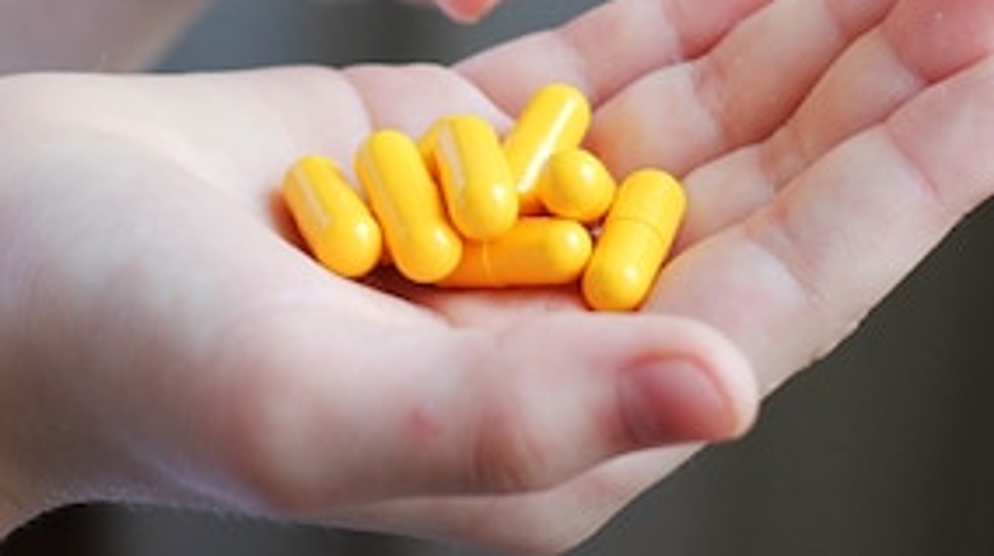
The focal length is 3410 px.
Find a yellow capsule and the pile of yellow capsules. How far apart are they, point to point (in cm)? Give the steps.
Yellow capsule: at (407, 204), depth ≈ 42.6 cm
Pile of yellow capsules: at (491, 208), depth ≈ 42.8 cm
Gap in the image plane ≈ 1.1 cm
Depth gap = 42.8 - 42.6 = 0.2 cm
Total distance = √(gap in the image plane² + depth gap²) = √(1.1² + 0.2²) = 1.1 cm
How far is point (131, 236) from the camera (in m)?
0.370
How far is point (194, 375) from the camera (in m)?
0.354
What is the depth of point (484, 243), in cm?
43.1
